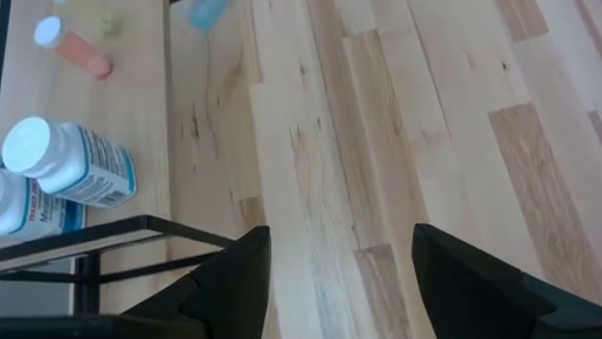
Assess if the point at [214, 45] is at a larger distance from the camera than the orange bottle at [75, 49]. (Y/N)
Y
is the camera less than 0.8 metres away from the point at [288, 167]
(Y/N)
Y
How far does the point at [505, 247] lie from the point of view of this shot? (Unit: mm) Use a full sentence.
The camera is separated from the point at [505, 247] by 360 millimetres.
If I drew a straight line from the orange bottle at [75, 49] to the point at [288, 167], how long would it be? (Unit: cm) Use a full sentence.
The distance separating the orange bottle at [75, 49] and the point at [288, 167] is roughly 23.9 centimetres.
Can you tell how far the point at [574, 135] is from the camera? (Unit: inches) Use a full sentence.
The z-distance from the camera to the point at [574, 135] is 14.7 inches.
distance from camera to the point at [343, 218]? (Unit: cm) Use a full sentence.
The distance between the lens and the point at [343, 218] is 41.3 centimetres.
